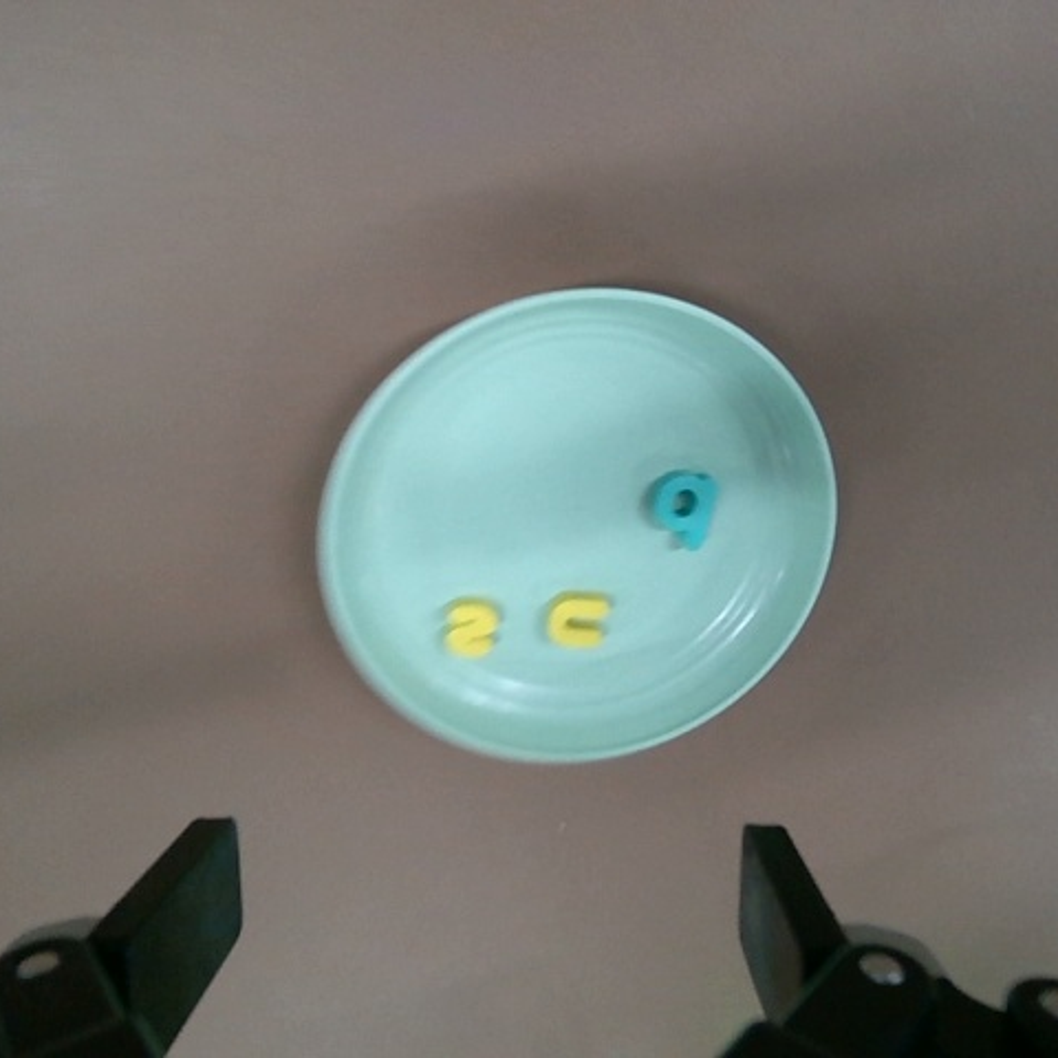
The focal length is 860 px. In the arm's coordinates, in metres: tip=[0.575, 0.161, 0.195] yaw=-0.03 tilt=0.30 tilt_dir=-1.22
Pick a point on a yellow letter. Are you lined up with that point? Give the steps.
Yellow letter: pixel (472, 618)
Where the gripper would land: (467, 505)
Gap right in the image ≈ 0.001 m
Gap up in the image ≈ -0.050 m
Image right, in the arm's axes = (cos(yaw), sin(yaw)) = (cos(-0.03), sin(-0.03)) = (1.000, -0.030)
Image up, in the arm's axes = (-sin(yaw), cos(yaw)) = (0.030, 1.000)
Move = gap right * image right + gap up * image up = 0.001 * (1.000, -0.030) + (-0.050) * (0.030, 1.000) = (-0.001, -0.050) m
Goal = tip + move = (0.575, 0.161) + (-0.001, -0.050) = (0.574, 0.111) m
Distance to move = sqrt((-0.001)^2 + (-0.050)^2) = 0.050 m
Lined up (within 0.02 m)? 0.050 >= 0.02, so no
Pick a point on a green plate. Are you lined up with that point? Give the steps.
Green plate: pixel (545, 596)
Where the gripper would land: (467, 505)
Gap right in the image ≈ 0.031 m
Gap up in the image ≈ -0.044 m
Image right, in the arm's axes = (cos(yaw), sin(yaw)) = (cos(-0.03), sin(-0.03)) = (1.000, -0.030)
Image up, in the arm's axes = (-sin(yaw), cos(yaw)) = (0.030, 1.000)
Move = gap right * image right + gap up * image up = 0.031 * (1.000, -0.030) + (-0.044) * (0.030, 1.000) = (0.030, -0.045) m
Goal = tip + move = (0.575, 0.161) + (0.030, -0.045) = (0.605, 0.116) m
Distance to move = sqrt(0.030^2 + (-0.045)^2) = 0.054 m
Lined up (within 0.02 m)? 0.054 >= 0.02, so no
